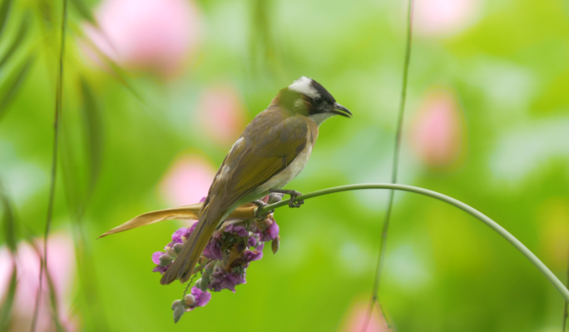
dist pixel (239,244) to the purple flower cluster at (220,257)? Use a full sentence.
Pixel (239,244) and the purple flower cluster at (220,257) are 0.014 m apart.

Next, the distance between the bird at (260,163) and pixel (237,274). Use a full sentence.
The distance separating the bird at (260,163) and pixel (237,274) is roughly 0.099 m.

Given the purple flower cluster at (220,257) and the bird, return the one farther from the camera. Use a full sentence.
Comparing the purple flower cluster at (220,257) with the bird, the object at greater depth is the bird.

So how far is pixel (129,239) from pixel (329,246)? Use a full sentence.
Measured point to point, pixel (129,239) and pixel (329,246) are 0.205 m apart.

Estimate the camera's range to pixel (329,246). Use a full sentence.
The camera is separated from pixel (329,246) by 0.722 m.

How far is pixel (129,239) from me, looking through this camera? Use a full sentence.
Pixel (129,239) is at a depth of 0.698 m.

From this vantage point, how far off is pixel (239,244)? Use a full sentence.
The range from the camera to pixel (239,244) is 0.427 m.

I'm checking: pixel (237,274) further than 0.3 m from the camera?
yes

